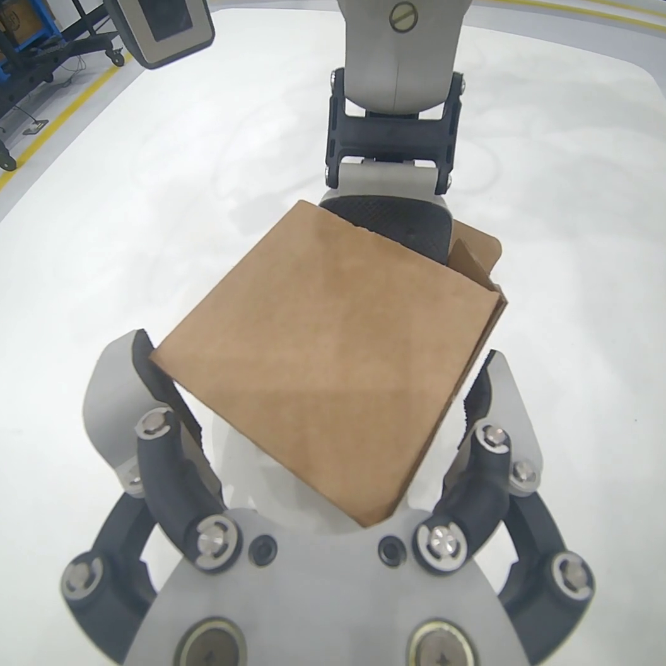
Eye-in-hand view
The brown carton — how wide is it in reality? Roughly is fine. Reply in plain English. I'd put it at 8 centimeters.
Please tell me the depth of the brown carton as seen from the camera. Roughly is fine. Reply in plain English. It's about 9 centimeters away.
